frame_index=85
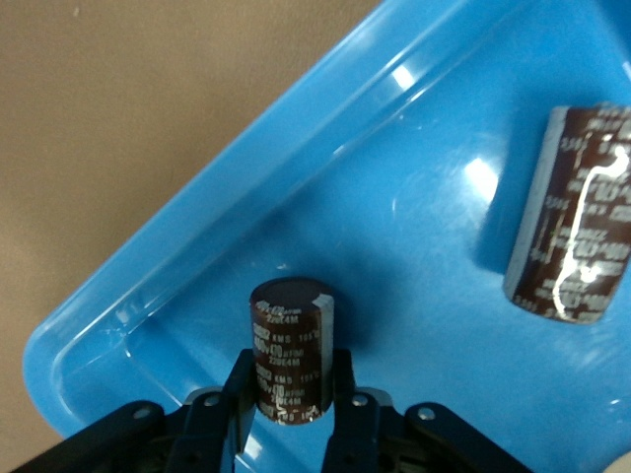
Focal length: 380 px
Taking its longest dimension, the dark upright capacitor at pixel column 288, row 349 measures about 52 mm.
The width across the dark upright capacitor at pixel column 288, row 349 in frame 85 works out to 28 mm.
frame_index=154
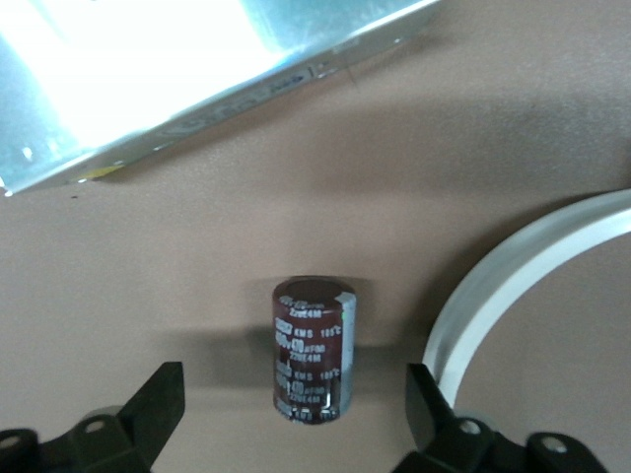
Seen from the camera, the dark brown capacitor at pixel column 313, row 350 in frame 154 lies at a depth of 129 mm.
